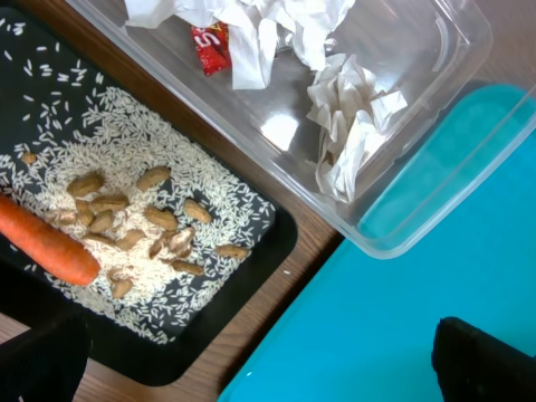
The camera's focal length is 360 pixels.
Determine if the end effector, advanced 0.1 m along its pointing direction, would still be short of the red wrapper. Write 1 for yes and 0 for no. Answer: 1
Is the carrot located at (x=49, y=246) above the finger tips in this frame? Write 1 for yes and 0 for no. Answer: 1.
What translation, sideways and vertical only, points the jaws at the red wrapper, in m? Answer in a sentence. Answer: Relative to where the gripper currently aims, the red wrapper lies 0.032 m to the left and 0.065 m up.
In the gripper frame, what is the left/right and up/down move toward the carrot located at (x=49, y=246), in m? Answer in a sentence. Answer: To center the carrot located at (x=49, y=246) on the tool axis, the gripper moves 0.158 m to the left and 0.075 m down.
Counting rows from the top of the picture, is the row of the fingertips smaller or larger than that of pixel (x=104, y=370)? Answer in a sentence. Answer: The row number is smaller for the fingertips.
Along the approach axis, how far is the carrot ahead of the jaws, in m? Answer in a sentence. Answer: Moving straight along its axis, the tool tip reaches the level of the carrot after 0.155 m.
